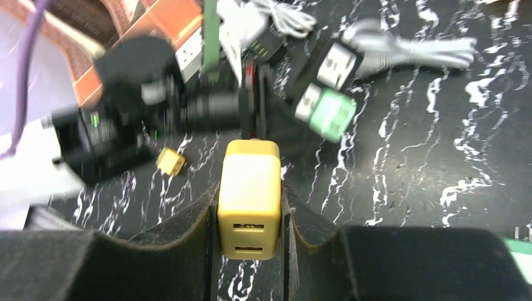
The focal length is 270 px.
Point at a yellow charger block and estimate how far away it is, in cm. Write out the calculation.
Position in the image: (250, 185)
Edge pixels: (247, 259), (251, 140)
Apparent size = sqrt((251 - 247)^2 + (259 - 140)^2) = 119 px
True size: about 5.6 cm
Distance = focal length * true size / apparent size = 270 * 5.6 / 119 = 12.7 cm
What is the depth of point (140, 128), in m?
0.283
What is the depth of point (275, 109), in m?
0.296
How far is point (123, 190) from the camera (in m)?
0.609
